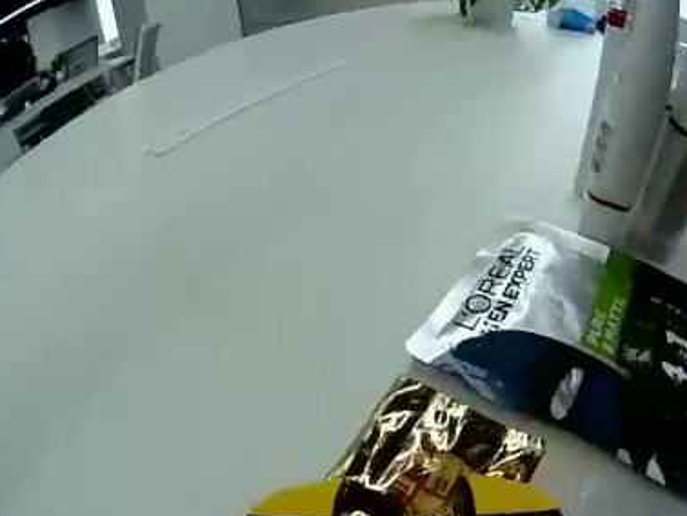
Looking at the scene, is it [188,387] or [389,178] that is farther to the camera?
[389,178]

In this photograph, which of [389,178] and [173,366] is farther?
[389,178]

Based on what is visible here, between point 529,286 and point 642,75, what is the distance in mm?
114

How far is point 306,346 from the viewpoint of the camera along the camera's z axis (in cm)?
16.4

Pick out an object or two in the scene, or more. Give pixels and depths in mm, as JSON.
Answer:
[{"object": "white round table", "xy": [171, 322], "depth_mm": 186}, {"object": "tall white tube", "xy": [640, 49], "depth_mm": 108}, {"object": "crinkled gold foil sachet", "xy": [435, 486], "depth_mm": 110}, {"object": "green-black sachet", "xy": [662, 377], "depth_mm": 118}]

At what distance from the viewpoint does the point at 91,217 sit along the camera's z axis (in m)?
0.296

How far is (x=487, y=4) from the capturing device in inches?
29.64

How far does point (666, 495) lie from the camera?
84mm

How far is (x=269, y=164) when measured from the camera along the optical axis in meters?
0.294

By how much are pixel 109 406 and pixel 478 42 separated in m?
0.739

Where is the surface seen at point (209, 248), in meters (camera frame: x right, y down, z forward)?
(-0.082, -0.008, 0.227)

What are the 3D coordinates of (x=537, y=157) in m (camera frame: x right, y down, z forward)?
(0.144, -0.081, 0.261)

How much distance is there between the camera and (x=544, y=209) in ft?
0.699

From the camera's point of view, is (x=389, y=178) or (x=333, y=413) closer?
(x=333, y=413)

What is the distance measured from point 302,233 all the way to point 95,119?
65.5cm

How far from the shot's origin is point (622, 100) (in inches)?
5.08

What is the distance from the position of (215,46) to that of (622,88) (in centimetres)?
305.7

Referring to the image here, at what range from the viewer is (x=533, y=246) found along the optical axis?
185 mm
